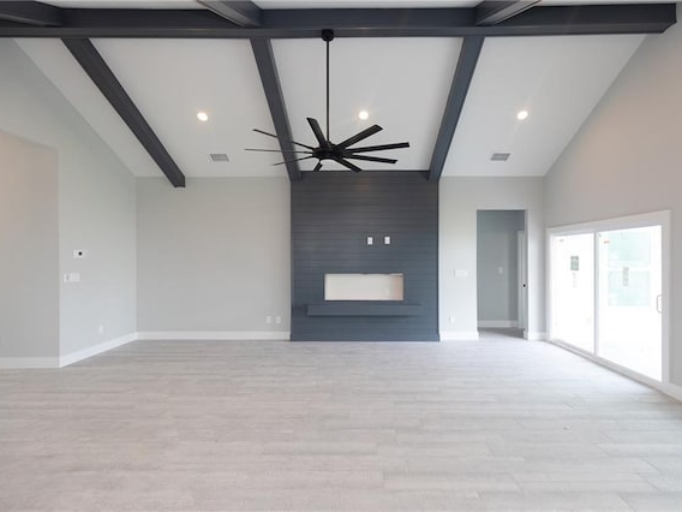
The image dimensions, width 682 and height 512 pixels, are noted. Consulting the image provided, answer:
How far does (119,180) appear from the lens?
22.3 feet

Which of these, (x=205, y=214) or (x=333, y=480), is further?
(x=205, y=214)

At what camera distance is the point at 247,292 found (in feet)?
23.5

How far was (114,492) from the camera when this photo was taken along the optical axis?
258 cm

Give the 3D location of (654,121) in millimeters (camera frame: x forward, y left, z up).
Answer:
(4316, -3663, 1560)

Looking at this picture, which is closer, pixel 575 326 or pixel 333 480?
pixel 333 480

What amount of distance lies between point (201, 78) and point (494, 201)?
17.4 feet

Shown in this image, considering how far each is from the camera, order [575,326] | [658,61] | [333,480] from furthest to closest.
[575,326] > [658,61] > [333,480]

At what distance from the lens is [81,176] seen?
5871 mm

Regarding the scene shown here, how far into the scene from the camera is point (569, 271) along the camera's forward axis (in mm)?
6511

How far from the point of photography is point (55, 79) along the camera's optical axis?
206 inches

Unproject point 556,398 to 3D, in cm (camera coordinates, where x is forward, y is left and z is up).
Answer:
(406, -235, -155)

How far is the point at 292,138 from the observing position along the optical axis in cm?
600

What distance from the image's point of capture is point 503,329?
7908mm

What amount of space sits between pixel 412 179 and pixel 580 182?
8.82 feet

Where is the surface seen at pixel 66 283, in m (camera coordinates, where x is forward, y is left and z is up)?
(5.53, 3.93, -0.39)

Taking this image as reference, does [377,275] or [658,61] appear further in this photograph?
[377,275]

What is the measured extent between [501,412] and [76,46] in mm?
6305

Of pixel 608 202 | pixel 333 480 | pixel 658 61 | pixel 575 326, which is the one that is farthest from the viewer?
pixel 575 326

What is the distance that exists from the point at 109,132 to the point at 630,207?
7689 mm

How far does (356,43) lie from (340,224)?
10.1 ft

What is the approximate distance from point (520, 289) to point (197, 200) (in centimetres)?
686

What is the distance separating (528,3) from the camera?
11.8 ft
